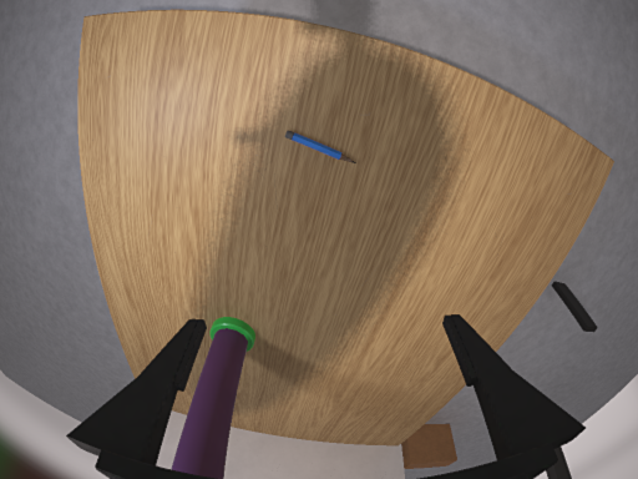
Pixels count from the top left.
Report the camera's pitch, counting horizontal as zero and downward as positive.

58°

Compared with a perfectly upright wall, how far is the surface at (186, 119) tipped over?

90°

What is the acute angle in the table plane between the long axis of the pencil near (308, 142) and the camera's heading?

70°

